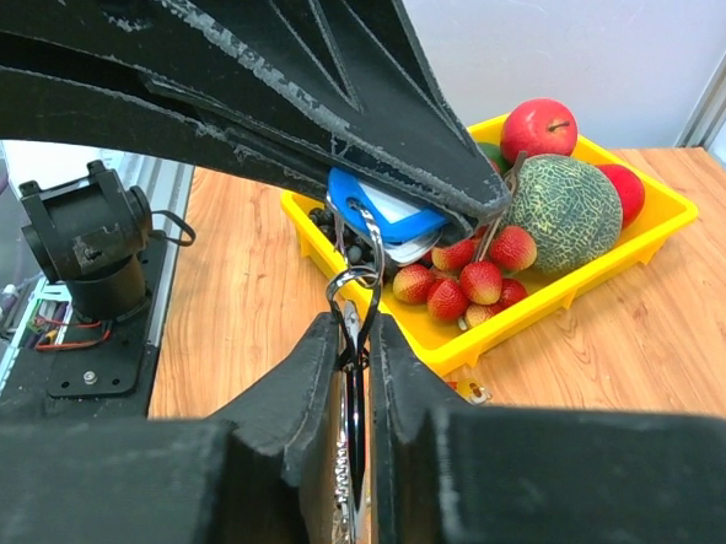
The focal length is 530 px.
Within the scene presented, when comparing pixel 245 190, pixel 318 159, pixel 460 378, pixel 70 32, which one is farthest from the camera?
pixel 245 190

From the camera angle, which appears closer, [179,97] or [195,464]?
[195,464]

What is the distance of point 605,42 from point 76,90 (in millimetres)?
730

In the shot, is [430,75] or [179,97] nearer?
[179,97]

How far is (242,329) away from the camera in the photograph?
0.486m

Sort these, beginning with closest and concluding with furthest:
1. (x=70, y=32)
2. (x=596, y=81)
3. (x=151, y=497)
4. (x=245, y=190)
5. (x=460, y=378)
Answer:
(x=151, y=497) < (x=70, y=32) < (x=460, y=378) < (x=245, y=190) < (x=596, y=81)

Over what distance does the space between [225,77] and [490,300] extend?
39.1 cm

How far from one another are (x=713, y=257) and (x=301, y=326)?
0.462m

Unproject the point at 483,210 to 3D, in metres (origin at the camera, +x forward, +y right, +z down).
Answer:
(0.110, 0.025, -0.013)

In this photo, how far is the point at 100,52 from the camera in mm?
89

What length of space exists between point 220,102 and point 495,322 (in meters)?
0.363

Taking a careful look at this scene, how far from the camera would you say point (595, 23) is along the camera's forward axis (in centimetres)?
65.4

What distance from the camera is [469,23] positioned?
0.635 metres

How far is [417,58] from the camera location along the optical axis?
117 millimetres

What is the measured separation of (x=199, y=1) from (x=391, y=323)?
84 mm

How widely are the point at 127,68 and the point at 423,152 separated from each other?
2.28 inches

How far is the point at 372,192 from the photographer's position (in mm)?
109

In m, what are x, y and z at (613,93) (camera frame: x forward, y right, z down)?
(0.727, 0.346, -0.246)

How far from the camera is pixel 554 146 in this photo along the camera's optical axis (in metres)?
0.538

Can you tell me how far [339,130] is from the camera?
0.326ft

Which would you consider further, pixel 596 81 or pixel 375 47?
pixel 596 81

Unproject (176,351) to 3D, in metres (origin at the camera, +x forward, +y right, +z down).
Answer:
(0.465, -0.166, 0.071)

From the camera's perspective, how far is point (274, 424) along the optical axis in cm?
7.5
